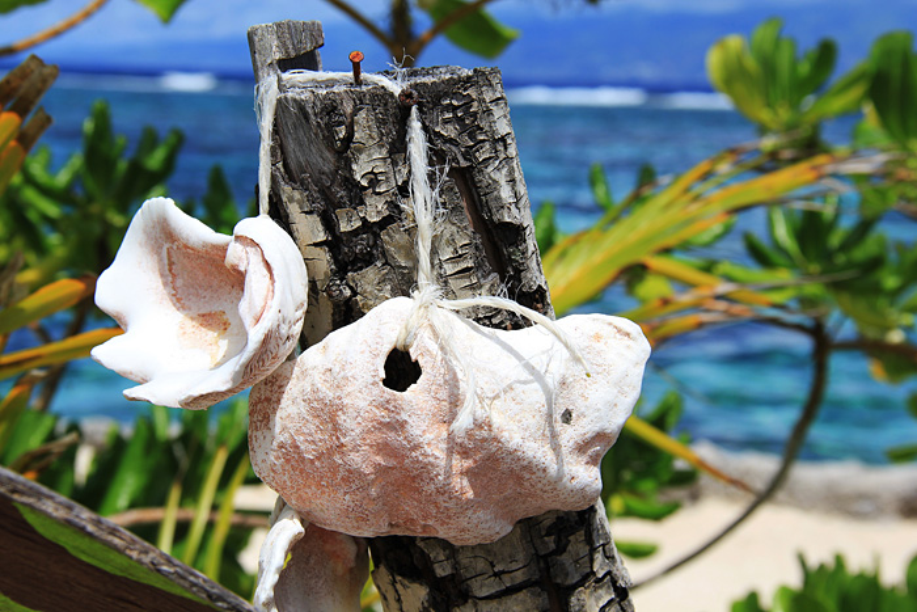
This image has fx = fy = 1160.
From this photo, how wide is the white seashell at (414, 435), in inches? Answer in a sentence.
A gripper closing on the white seashell at (414, 435) needs an opening of about 3.7 inches.
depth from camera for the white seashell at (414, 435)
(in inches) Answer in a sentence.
In this image, the depth of the white seashell at (414, 435) is roughly 17.4 inches.
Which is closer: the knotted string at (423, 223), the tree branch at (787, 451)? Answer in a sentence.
Checking the knotted string at (423, 223) against the tree branch at (787, 451), the one with less depth is the knotted string.
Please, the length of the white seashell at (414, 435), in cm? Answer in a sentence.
Along its longest axis, the white seashell at (414, 435) measures 15.0 centimetres.
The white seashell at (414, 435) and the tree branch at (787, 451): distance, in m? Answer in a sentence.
Taking depth into account, the white seashell at (414, 435) and the tree branch at (787, 451) are 0.541 metres apart.
